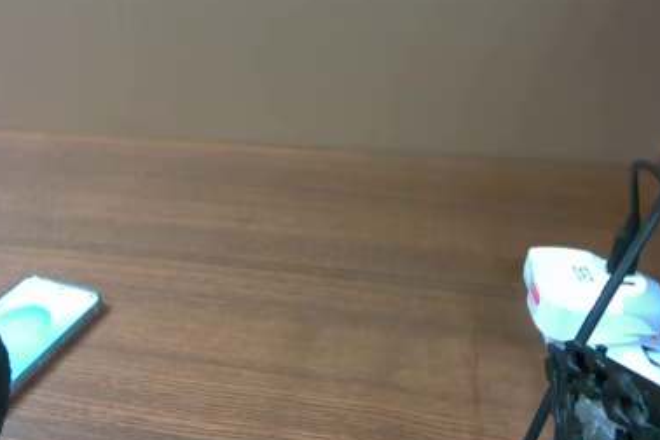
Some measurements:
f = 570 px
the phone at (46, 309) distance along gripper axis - 9 inches
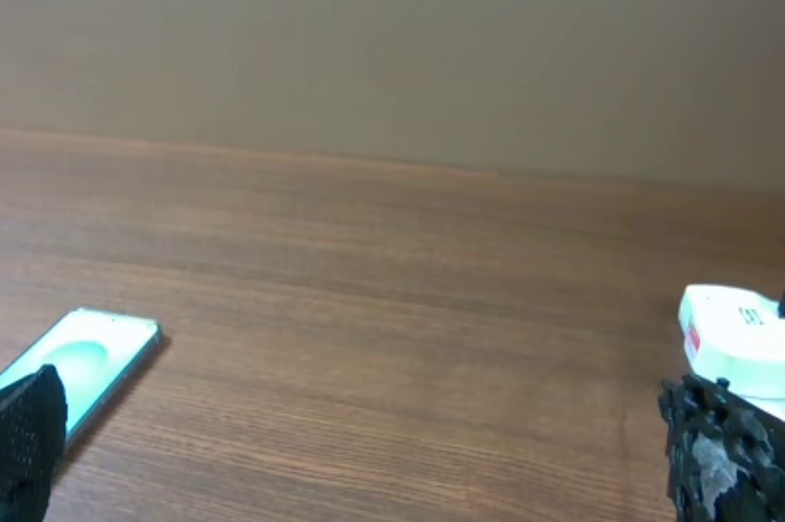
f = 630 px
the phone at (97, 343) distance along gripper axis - 9 inches
